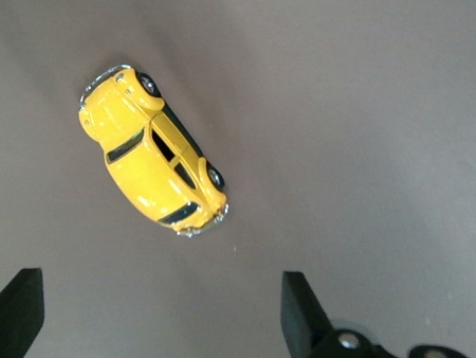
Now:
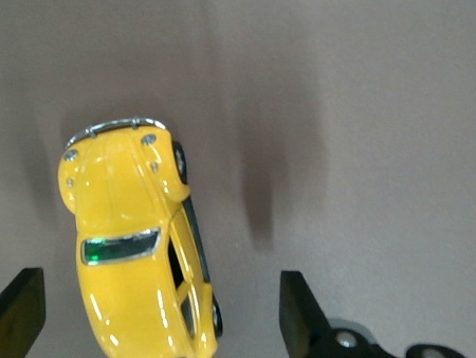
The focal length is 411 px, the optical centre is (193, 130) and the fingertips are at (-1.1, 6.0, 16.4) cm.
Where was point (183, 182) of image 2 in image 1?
[154, 96]
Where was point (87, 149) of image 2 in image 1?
[89, 99]
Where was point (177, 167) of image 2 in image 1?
[144, 88]
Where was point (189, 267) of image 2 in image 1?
[176, 146]
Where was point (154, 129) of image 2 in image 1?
[122, 70]
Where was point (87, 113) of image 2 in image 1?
[82, 67]
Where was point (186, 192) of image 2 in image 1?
[161, 102]
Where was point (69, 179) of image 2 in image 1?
[86, 121]
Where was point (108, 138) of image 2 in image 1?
[99, 88]
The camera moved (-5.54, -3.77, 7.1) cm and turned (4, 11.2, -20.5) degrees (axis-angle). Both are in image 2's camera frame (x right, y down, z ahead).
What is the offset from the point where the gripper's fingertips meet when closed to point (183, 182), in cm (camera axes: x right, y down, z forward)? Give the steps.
Match in image 1: (154, 96)
Lens distortion: small
Corrected for the turn = (154, 96) rotated by (-4, -11.2, 20.5) degrees = (82, 97)
Shift in x = 82 - 183 = -101 px
Pixels from centre = 82 - 193 = -111 px
Depth = (focal length * move right - pixels from centre * move ahead) / shift = (411 * (-5.54) - (-111) * 7.1) / (-101) = (-2276.94 - (-788.1)) / (-101) = -1488.84 / (-101) = 14.7 cm
Right of the camera = (x - centre x) * depth / focal length = (183 - 193) * 14.7 / 411 = -0.4 cm
Down from the camera = (y - centre y) * depth / focal length = (182 - 130) * 14.7 / 411 = 1.9 cm
From the fingertips = (right, down, depth) - fingertips = (-0.4, 1.9, 14.7) - (-1.1, 6.0, 16.4) = (0.7, -4.1, -1.7) cm
Between the fingers? no
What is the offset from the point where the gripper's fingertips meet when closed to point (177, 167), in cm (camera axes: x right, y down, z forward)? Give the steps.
Match in image 1: (144, 88)
Lens distortion: small
Corrected for the turn = (144, 88) rotated by (-4, -11.2, 20.5) degrees = (75, 86)
Shift in x = 75 - 177 = -102 px
Pixels from centre = 75 - 193 = -118 px
Depth = (focal length * move right - pixels from centre * move ahead) / shift = (411 * (-5.54) - (-118) * 7.1) / (-102) = (-2276.94 - (-837.8)) / (-102) = -1439.14 / (-102) = 14.1 cm
Right of the camera = (x - centre x) * depth / focal length = (177 - 193) * 14.1 / 411 = -0.5 cm
Down from the camera = (y - centre y) * depth / focal length = (167 - 130) * 14.1 / 411 = 1.3 cm
From the fingertips = (right, down, depth) - fingertips = (-0.5, 1.3, 14.1) - (-1.1, 6.0, 16.4) = (0.6, -4.7, -2.3) cm
Between the fingers? no
